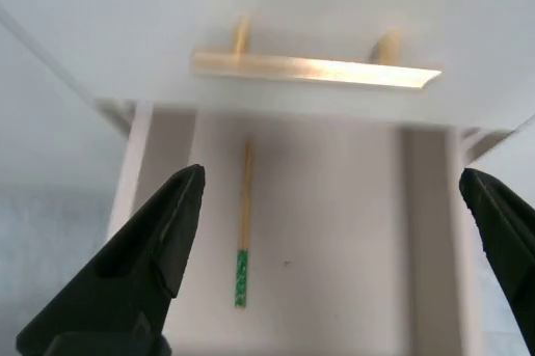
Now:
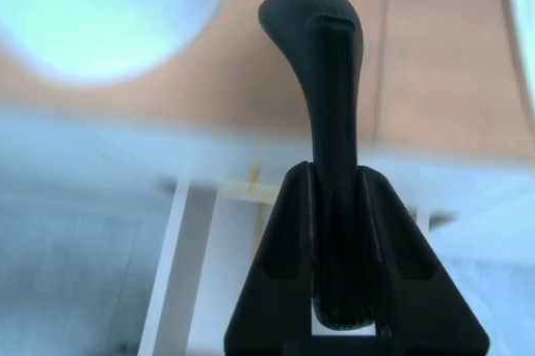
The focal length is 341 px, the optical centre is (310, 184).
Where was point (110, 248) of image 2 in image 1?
[69, 246]
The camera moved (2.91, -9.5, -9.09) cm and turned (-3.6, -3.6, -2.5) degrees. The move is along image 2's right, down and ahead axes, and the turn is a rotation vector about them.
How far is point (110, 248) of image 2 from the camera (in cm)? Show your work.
Same point in image 1: (69, 246)
Lens distortion: small
Without the rotation = (69, 246) rotated by (3.6, 3.6, 2.5) degrees = (100, 212)
Parallax in y = 212 - 248 = -36 px
Pixels from centre = 212 - 184 = 28 px
Depth = (focal length · move down - pixels from centre · move ahead) / parallax = (341 · (-9.5) - 28 · (-9.09)) / (-36) = (-3239.5 - (-254.52)) / (-36) = -2984.98 / (-36) = 82.9 cm
